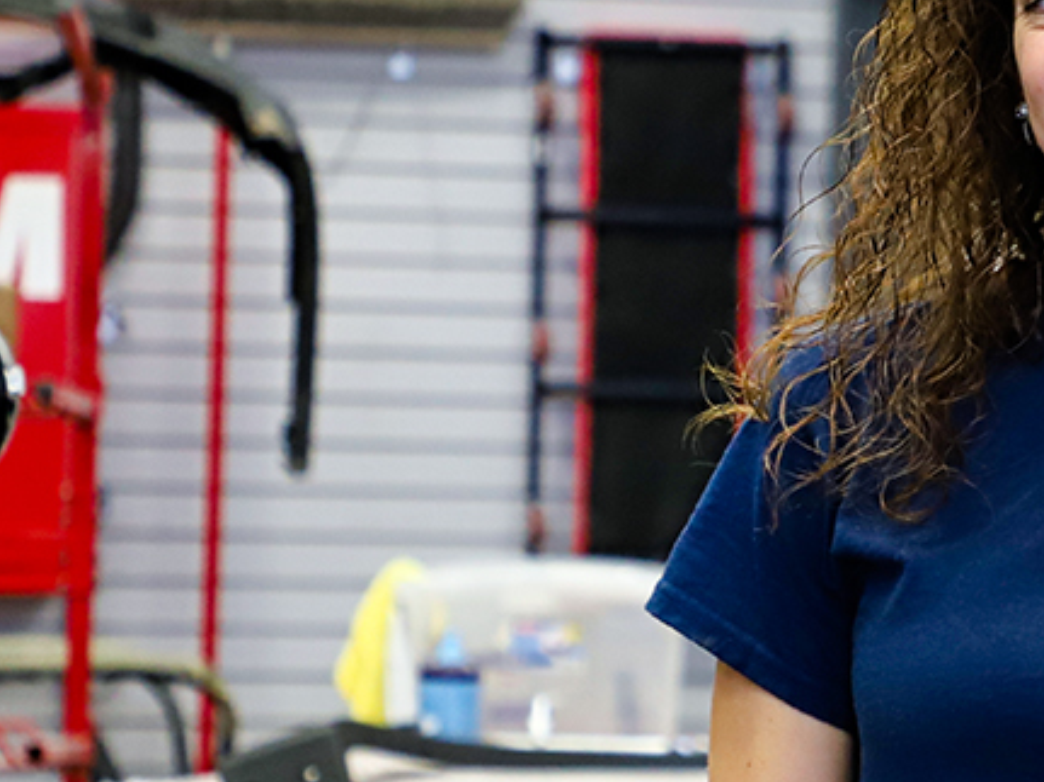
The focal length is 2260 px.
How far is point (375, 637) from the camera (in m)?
4.523
